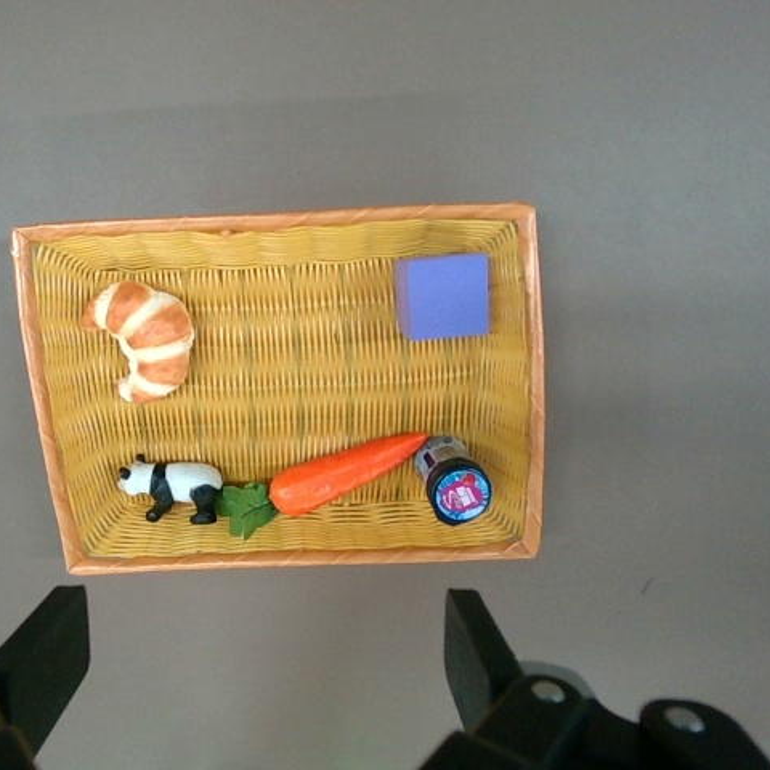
Q1. distance from fingertips to the toy panda at (169,482), in m?
A1. 0.382

Q2. Hey, is the tray at (305,369) within 0.52 m of your fingertips right now?
A2. Yes.

Q3. For alignment with the croissant at (148,321), how should the TCP move across and up or down in its own frame, in m?
A3. 0.113 left / 0.089 up

Q4. Which way must you shift to be aligned with the purple block at (440,289): left or right?
A4. right

Q5. To point my fingers straight at the purple block at (440,289), up or down in my image?
A5. up

